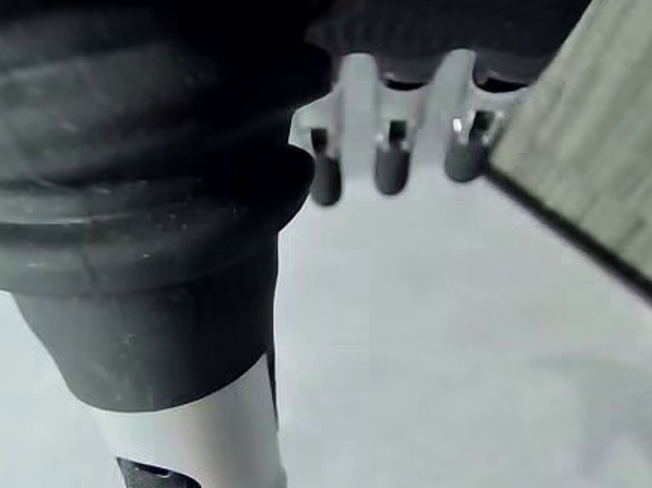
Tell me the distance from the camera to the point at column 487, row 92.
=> ~122 mm
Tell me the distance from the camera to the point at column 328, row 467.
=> ~353 mm
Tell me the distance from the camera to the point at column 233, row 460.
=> ~79 mm
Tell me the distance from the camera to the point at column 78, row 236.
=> ~54 mm
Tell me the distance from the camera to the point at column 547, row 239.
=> ~614 mm
